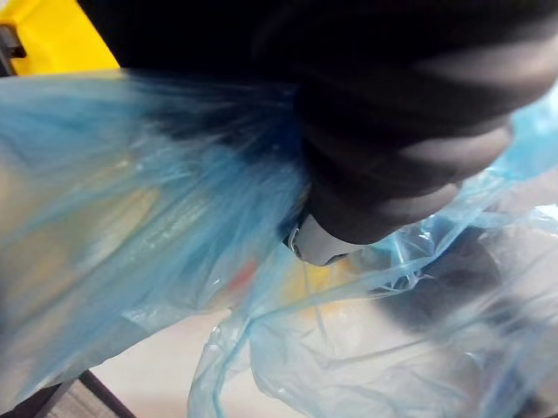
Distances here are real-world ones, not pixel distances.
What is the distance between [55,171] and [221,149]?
0.202 ft

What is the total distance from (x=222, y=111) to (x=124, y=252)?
0.074 m

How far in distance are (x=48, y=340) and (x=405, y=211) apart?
0.152 meters

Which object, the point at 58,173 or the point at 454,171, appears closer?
the point at 454,171

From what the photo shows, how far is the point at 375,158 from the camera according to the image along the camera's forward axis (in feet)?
0.247

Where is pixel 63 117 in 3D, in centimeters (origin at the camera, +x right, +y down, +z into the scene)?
(-8.0, -3.6, 9.4)

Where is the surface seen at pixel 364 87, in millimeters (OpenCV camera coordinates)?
(18, -30, 60)

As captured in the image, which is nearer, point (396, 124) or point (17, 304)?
point (396, 124)

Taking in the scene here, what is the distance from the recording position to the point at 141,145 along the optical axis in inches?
4.01

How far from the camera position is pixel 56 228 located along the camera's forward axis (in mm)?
102

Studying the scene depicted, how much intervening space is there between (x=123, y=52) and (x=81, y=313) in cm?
10.8

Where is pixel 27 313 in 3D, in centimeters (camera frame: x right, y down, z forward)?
(-10.0, 3.7, 10.1)

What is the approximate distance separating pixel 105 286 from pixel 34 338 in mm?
32

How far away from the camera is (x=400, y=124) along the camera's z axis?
0.065 meters

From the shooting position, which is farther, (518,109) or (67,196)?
(67,196)

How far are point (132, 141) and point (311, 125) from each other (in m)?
0.070

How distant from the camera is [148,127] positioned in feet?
0.326

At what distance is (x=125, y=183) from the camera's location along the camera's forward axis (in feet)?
0.349

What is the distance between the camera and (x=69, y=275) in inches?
4.23

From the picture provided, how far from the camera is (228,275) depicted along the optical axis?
137 millimetres

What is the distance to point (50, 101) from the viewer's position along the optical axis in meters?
0.092
